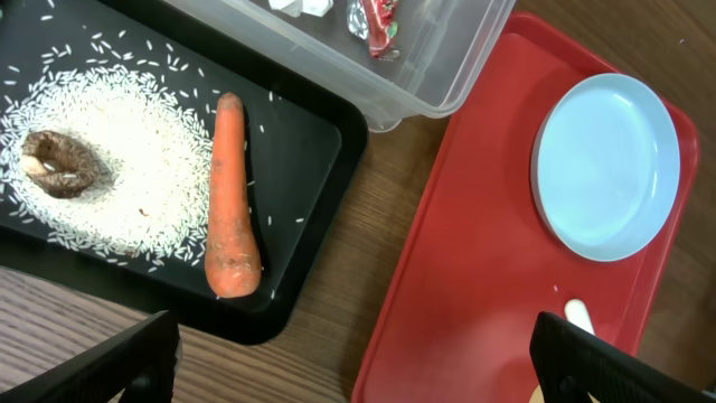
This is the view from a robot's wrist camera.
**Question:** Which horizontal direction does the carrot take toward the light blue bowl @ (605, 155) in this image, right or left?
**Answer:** right

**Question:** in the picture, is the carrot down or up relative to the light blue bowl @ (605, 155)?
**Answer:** down

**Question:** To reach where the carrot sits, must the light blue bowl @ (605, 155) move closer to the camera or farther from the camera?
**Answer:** closer

